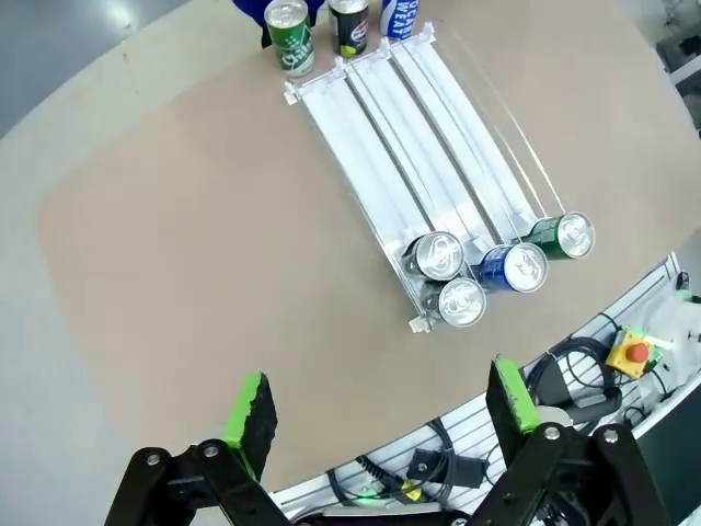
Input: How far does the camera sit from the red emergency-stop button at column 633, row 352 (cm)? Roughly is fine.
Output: Approximately 59 cm.
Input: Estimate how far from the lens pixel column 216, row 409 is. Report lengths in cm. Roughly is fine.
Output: Approximately 53 cm.
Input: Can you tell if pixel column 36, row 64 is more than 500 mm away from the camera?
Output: Yes.
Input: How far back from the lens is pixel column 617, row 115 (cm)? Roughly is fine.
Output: Approximately 54 cm.
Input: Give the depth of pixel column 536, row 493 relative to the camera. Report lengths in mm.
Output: Approximately 72 mm.
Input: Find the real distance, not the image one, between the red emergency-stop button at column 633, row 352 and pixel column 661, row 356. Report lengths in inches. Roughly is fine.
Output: Approximately 5 in.
